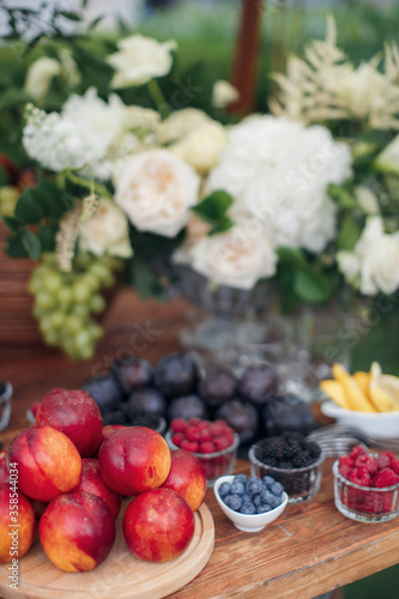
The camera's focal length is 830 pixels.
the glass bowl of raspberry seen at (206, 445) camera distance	82.5 centimeters
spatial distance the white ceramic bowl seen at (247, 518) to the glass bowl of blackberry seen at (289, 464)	7.4 centimeters
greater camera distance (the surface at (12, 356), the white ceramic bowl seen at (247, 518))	the surface at (12, 356)
